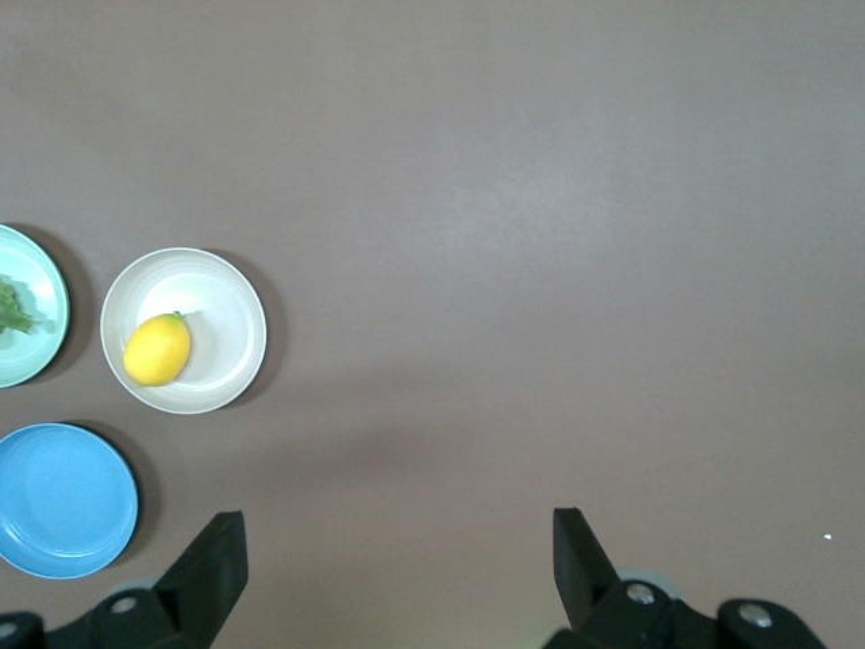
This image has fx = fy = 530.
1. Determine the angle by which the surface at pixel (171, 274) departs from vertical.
82°
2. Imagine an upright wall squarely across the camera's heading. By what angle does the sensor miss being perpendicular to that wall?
5°
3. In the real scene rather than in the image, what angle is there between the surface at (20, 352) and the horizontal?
7°
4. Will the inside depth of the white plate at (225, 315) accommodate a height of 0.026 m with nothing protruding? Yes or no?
No
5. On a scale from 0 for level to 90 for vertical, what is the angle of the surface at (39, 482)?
0°
